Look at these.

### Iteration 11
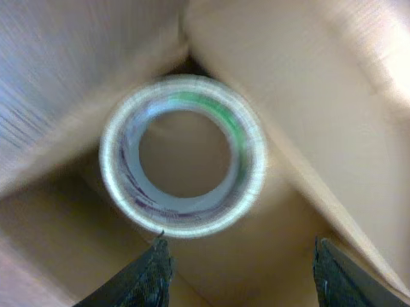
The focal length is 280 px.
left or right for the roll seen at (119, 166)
left

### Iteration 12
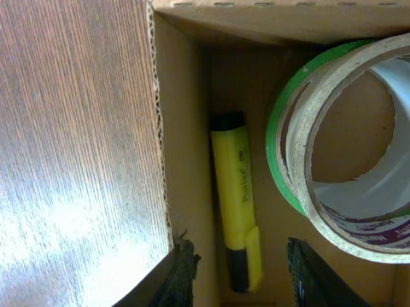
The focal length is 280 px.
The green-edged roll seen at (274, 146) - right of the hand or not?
Yes

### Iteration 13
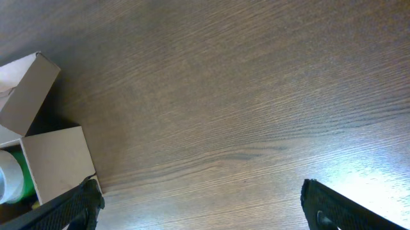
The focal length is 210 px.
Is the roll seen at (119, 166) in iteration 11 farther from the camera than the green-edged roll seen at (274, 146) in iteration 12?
Yes
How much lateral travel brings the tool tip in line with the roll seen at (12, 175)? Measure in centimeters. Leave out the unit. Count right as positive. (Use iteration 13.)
-31
